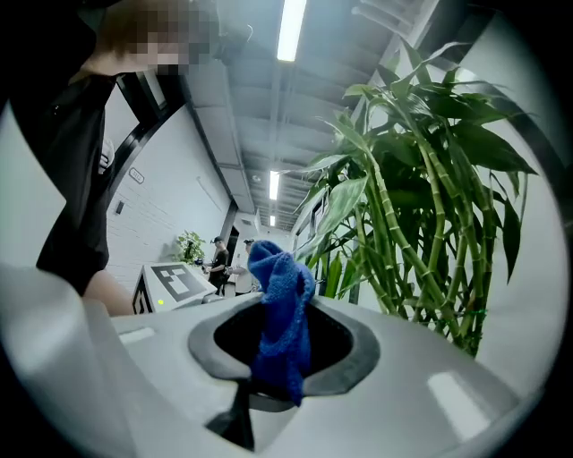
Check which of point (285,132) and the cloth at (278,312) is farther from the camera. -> point (285,132)
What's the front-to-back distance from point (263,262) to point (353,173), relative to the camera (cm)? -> 23.3 cm
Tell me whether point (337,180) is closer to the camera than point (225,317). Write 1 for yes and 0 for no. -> 0
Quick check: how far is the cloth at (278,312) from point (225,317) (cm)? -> 3.5 cm
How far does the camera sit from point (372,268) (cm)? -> 24.3 cm
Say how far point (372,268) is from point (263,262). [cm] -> 24.5 cm
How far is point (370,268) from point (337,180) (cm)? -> 22.7 cm
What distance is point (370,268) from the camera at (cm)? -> 24.3 cm
